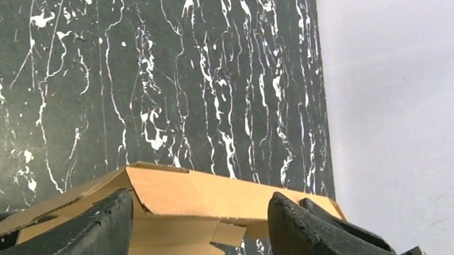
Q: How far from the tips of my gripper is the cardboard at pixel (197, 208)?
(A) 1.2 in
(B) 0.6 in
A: A
